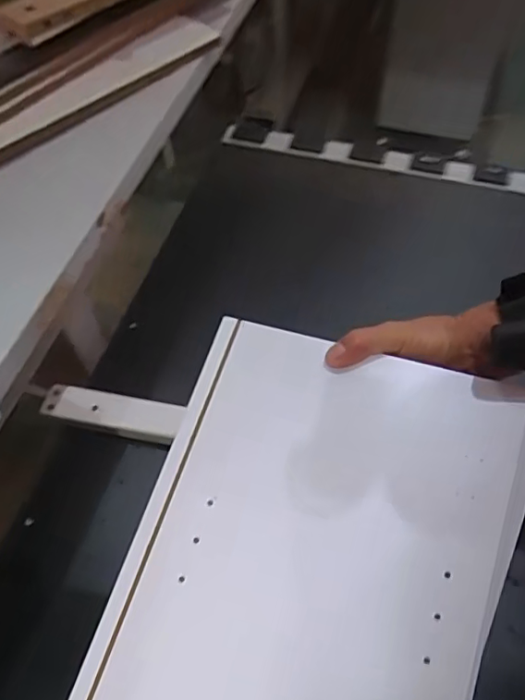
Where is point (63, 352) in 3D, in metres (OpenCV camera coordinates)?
(-0.416, 0.026, 1.215)

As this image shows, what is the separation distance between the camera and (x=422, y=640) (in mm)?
357

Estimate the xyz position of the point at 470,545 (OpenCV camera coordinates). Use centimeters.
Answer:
(16.0, 15.1, 39.1)

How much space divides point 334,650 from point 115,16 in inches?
35.03

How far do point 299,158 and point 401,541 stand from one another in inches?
30.58

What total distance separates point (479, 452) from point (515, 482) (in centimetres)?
3.6

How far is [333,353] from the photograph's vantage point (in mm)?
478

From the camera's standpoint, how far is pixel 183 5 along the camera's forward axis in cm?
96.8

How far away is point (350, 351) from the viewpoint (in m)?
0.474

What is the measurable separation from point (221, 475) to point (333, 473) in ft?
0.298

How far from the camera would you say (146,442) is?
662 millimetres

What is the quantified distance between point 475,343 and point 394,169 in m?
0.594

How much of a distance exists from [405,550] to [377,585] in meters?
0.035

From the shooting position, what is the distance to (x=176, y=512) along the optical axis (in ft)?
1.392

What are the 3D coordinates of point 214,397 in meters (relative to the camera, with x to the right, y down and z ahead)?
(-0.038, 0.046, 0.464)

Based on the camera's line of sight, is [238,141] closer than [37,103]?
No

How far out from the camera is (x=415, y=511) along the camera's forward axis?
41.4 centimetres

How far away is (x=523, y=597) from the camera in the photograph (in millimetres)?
525

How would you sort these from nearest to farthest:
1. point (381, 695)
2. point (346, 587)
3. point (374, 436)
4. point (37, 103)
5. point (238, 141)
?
point (381, 695)
point (346, 587)
point (374, 436)
point (37, 103)
point (238, 141)

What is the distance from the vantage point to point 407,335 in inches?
18.81

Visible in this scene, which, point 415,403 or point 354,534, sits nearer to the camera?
point 354,534

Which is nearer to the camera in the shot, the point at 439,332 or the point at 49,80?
the point at 439,332

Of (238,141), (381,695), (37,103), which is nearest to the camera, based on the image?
(381,695)
